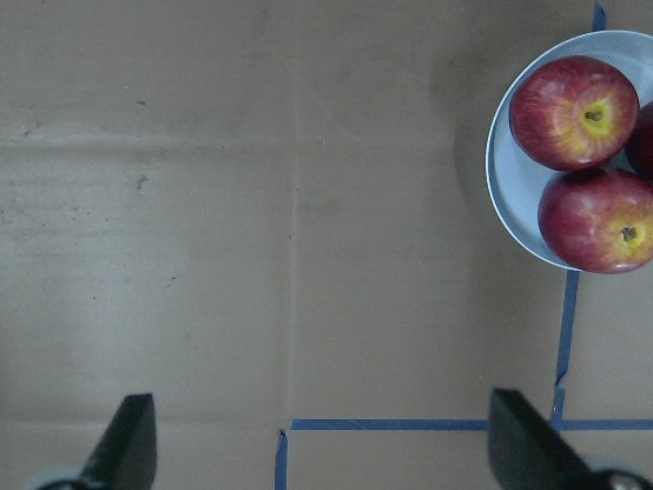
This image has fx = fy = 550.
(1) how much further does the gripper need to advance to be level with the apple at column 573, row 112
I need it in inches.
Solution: About 8.3 in.
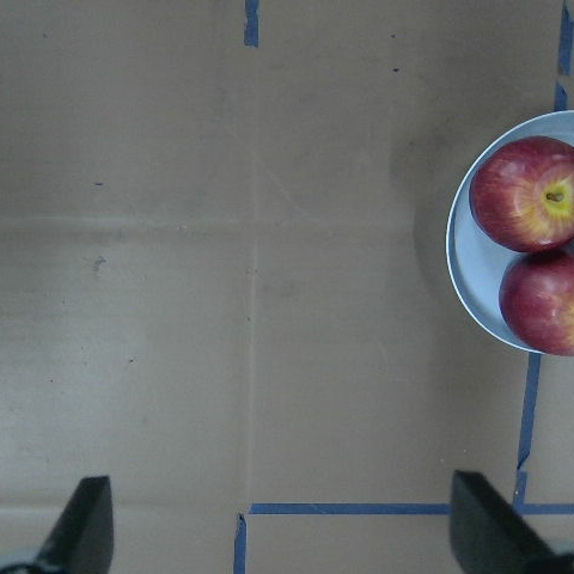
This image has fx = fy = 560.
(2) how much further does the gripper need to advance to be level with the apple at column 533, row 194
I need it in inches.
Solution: About 8.4 in.
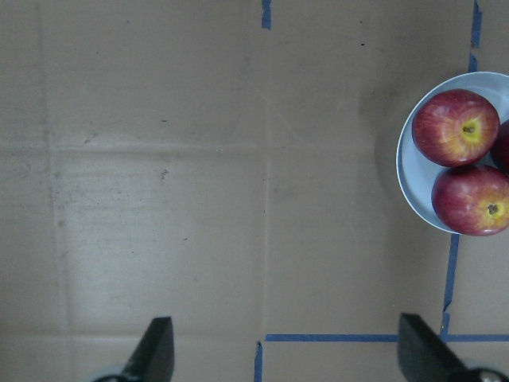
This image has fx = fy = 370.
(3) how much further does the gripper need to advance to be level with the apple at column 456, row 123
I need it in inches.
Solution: About 8.3 in.
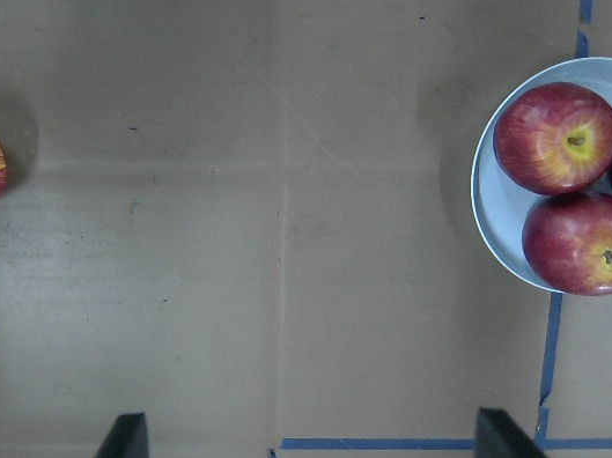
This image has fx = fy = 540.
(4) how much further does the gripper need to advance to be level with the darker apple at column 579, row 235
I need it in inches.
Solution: About 8.8 in.
